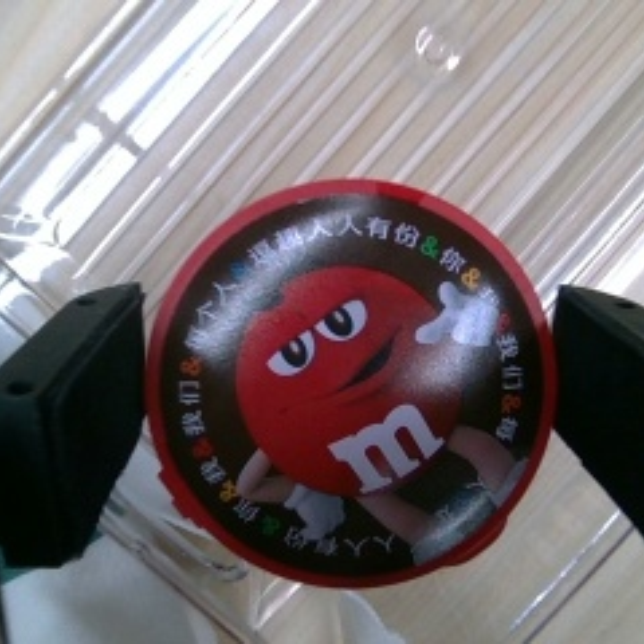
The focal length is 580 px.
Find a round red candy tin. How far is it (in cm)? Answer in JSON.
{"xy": [350, 355], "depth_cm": 8.4}
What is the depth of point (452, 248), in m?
0.08
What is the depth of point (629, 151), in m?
0.17
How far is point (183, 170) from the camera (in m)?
0.17
